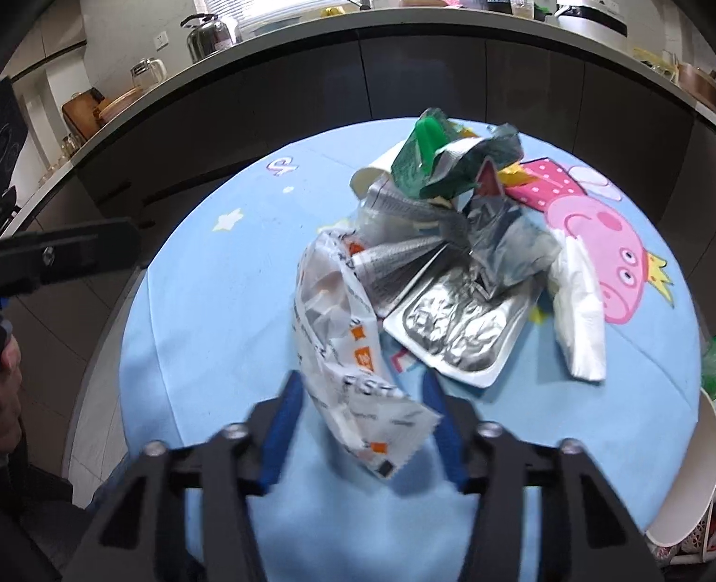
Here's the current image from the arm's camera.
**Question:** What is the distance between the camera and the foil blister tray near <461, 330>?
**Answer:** 14.4 centimeters

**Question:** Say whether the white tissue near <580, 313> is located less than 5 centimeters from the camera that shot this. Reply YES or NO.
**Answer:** NO

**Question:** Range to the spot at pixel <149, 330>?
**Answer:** 20.0 centimeters

